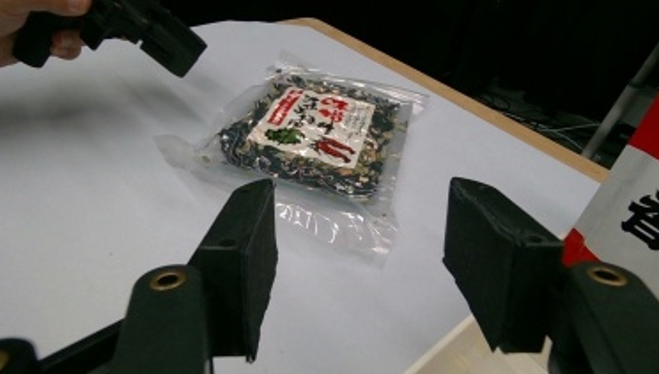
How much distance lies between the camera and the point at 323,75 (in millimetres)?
478

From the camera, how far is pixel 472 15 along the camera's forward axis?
1461mm

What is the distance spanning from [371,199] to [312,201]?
0.048 m

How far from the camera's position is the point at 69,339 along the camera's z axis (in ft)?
0.695

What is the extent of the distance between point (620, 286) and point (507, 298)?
18 millimetres

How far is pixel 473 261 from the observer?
87 millimetres

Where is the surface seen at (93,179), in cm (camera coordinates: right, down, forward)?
(-18.8, -0.6, 30.5)

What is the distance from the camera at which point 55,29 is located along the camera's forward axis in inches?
12.06

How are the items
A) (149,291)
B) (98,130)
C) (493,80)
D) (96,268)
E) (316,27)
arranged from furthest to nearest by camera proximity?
(493,80) → (316,27) → (98,130) → (96,268) → (149,291)

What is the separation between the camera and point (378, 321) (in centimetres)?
24.2

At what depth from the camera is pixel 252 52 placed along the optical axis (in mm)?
523

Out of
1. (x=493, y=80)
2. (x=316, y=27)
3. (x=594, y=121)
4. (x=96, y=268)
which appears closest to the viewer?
(x=96, y=268)

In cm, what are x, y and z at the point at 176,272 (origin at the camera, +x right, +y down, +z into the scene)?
(-2.7, 1.5, 6.8)

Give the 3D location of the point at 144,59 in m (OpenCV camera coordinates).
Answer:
(-0.227, -0.157, 0.468)

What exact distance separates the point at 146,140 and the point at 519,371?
339 millimetres

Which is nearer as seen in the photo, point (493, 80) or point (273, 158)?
point (273, 158)

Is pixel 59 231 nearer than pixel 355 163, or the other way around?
pixel 59 231

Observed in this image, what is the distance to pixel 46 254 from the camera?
0.250m

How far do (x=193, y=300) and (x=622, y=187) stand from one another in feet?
0.772

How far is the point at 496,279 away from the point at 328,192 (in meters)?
0.232

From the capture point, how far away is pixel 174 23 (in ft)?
1.132

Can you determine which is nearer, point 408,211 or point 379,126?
point 408,211

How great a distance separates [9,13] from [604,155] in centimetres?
206.9
